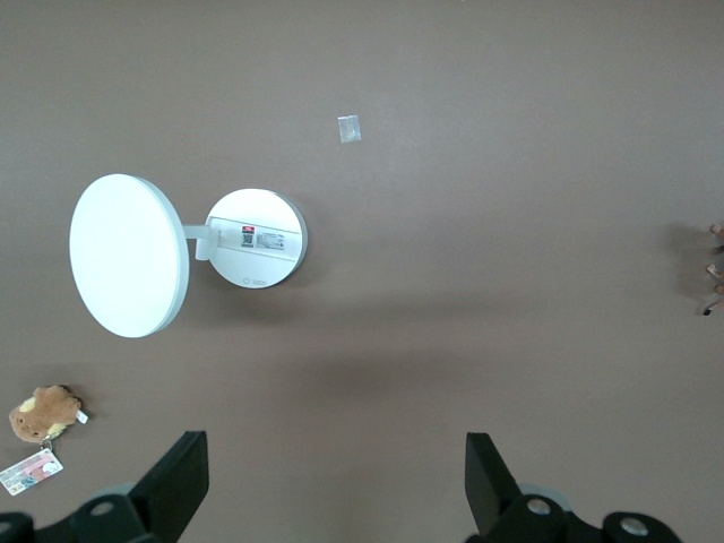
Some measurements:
The point at (136,126) has a depth from the camera of 52.8 cm.
The point at (550,93) has a depth from the camera of 50.6 cm.
The point at (101,44) has a depth from the camera of 51.4 cm.
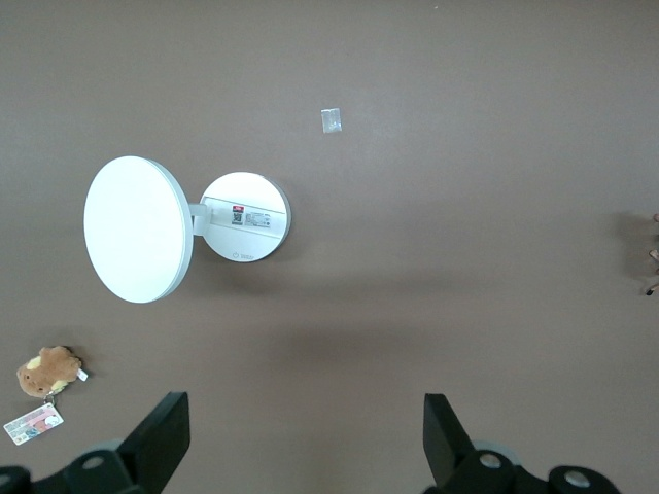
The point at (511,199) has a depth from the camera of 53.3 cm.
The point at (430,350) has a depth from the camera of 56.6 cm.
The point at (84,51) has a depth from the camera of 52.5 cm.
